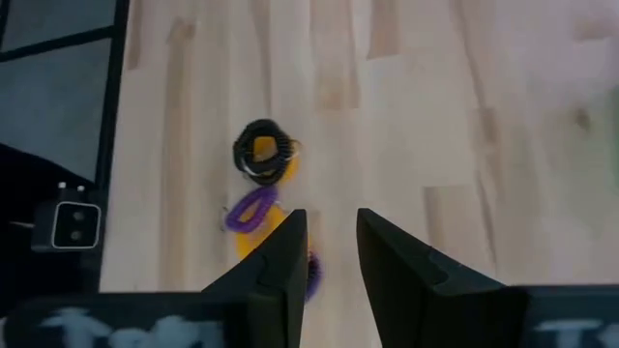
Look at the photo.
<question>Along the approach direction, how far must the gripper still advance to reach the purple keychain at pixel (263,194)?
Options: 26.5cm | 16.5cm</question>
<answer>16.5cm</answer>
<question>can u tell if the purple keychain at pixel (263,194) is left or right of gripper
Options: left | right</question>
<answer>left</answer>
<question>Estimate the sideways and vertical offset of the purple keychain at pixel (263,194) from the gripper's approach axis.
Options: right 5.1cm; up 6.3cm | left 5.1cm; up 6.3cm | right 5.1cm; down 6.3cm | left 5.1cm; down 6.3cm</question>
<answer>left 5.1cm; down 6.3cm</answer>
